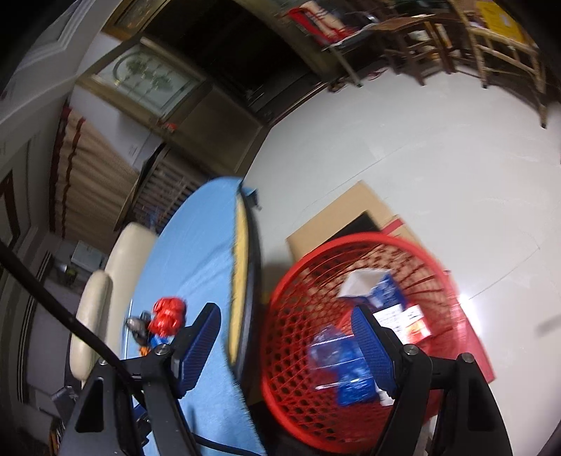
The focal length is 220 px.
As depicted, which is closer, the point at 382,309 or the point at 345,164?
the point at 382,309

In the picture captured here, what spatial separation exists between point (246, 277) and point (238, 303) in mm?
34

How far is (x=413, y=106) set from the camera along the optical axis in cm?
97.1

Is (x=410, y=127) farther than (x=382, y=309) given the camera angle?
Yes

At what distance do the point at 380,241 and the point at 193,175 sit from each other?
7.222 ft

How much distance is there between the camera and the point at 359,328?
10.5 centimetres

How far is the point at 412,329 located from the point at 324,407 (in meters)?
0.149

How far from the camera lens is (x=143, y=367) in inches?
2.39

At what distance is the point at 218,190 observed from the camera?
0.489 m

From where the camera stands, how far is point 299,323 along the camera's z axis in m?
0.296

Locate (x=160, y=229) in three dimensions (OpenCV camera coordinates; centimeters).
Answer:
(-156.7, -21.6, 242.3)

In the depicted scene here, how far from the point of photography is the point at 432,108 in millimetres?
860

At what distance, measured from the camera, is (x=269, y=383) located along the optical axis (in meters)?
0.225

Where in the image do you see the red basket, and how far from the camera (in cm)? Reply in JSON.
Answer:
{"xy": [298, 351], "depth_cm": 28.2}

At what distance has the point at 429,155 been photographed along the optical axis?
80.4 cm

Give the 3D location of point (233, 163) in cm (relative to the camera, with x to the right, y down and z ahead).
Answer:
(-49.4, -81.6, 197.5)

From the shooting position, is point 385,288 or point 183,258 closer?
point 385,288

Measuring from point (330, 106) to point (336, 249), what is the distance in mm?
1938
